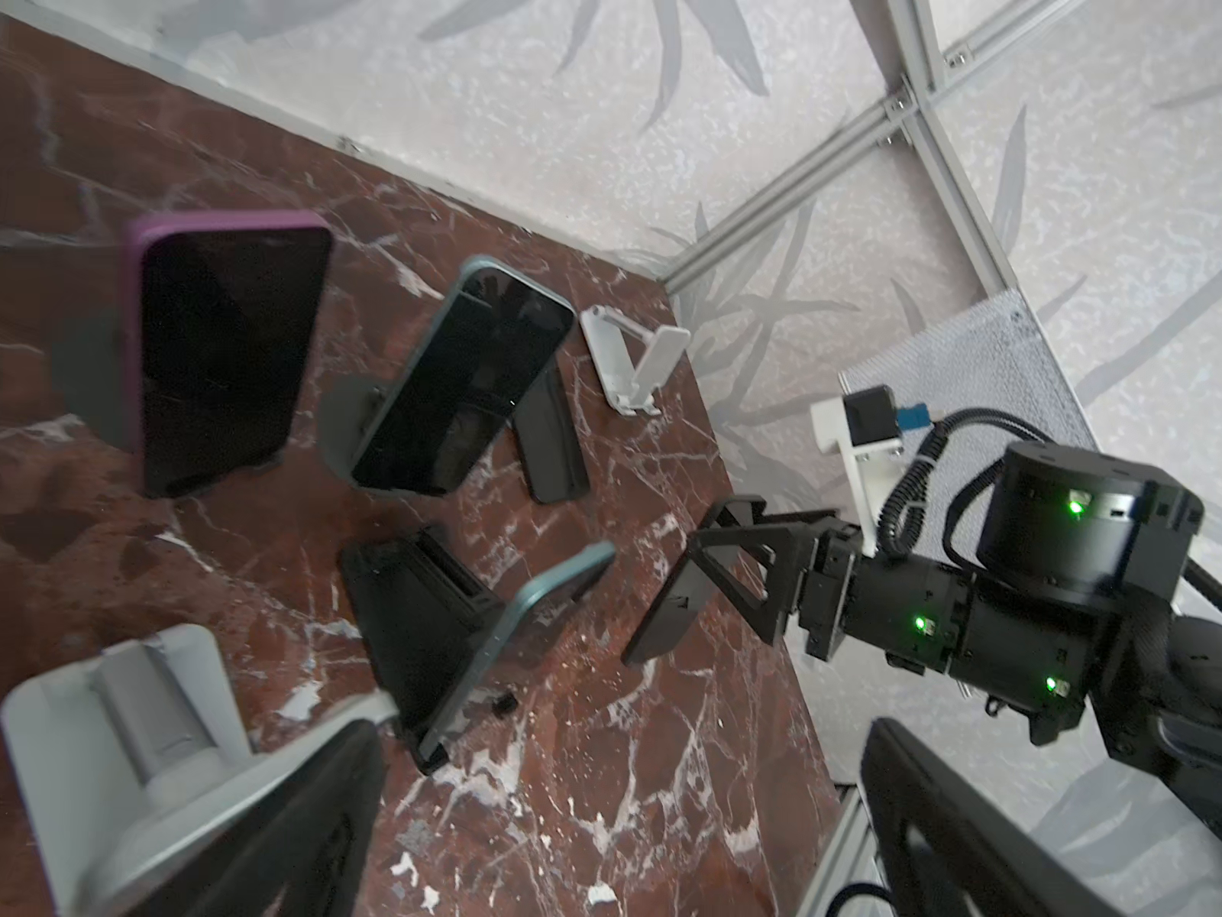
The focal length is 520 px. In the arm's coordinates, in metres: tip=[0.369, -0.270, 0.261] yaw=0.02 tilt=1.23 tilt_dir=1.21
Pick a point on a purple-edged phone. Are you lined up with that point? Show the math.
Purple-edged phone: at (227, 358)
Going straight down, the gripper lands at: (220, 807)
Offset right in the picture ≈ -0.076 m
Offset up in the picture ≈ 0.148 m
Picture right, in the arm's axes = (cos(yaw), sin(yaw)) = (cos(0.02), sin(0.02)) = (1.000, 0.020)
Picture up, in the arm's axes = (-sin(yaw), cos(yaw)) = (-0.020, 1.000)
Move = offset right × picture right + offset up × picture up = -0.076 × (1.000, 0.020) + 0.148 × (-0.020, 1.000) = (-0.079, 0.146) m
Target = tip + move = (0.369, -0.270) + (-0.079, 0.146) = (0.290, -0.124) m
Distance to move = √((-0.079)² + 0.146²) = 0.166 m
Lined up (within 0.02 m)? 0.166 ≥ 0.02, so no
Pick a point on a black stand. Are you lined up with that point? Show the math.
Black stand: at (409, 604)
Going straight down, the gripper lands at: (220, 807)
Offset right in the picture ≈ 0.062 m
Offset up in the picture ≈ 0.103 m
Picture right, in the arm's axes = (cos(yaw), sin(yaw)) = (cos(0.02), sin(0.02)) = (1.000, 0.020)
Picture up, in the arm's axes = (-sin(yaw), cos(yaw)) = (-0.020, 1.000)
Move = offset right × picture right + offset up × picture up = 0.062 × (1.000, 0.020) + 0.103 × (-0.020, 1.000) = (0.060, 0.104) m
Target = tip + move = (0.369, -0.270) + (0.060, 0.104) = (0.429, -0.166) m
Distance to move = √(0.060² + 0.104²) = 0.120 m
Lined up (within 0.02 m)? 0.120 ≥ 0.02, so no
